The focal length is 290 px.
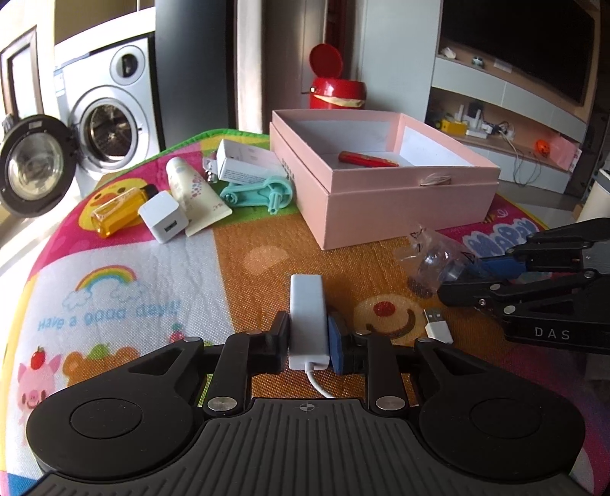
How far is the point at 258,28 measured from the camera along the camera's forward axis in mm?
844

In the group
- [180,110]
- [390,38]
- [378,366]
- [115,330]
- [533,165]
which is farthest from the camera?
[533,165]

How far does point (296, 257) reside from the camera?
0.222 metres

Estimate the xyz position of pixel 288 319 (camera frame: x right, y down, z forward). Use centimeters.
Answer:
(-0.9, 3.3, 13.8)

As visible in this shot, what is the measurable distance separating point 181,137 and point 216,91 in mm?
268

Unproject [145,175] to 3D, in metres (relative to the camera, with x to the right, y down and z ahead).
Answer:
(-0.212, -0.101, 0.328)

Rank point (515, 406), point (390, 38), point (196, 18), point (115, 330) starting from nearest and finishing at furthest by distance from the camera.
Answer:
point (515, 406) < point (115, 330) < point (196, 18) < point (390, 38)

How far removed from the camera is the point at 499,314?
124mm

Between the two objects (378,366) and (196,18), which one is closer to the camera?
(378,366)

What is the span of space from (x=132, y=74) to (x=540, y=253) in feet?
4.546

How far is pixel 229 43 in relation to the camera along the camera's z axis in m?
0.879

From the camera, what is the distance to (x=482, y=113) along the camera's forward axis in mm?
1736

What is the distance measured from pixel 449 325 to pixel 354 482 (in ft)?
0.536

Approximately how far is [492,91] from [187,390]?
2117 millimetres

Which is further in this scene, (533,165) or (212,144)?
(533,165)

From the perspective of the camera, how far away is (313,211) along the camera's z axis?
0.232m

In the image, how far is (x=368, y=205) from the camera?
211 millimetres

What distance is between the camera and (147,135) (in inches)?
42.61

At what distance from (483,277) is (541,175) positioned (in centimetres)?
249.4

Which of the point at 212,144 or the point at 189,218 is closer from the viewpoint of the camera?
the point at 189,218

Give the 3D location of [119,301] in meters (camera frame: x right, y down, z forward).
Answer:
(-0.134, 0.036, 0.171)

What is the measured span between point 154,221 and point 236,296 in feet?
0.328

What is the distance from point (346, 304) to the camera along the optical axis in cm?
18.8
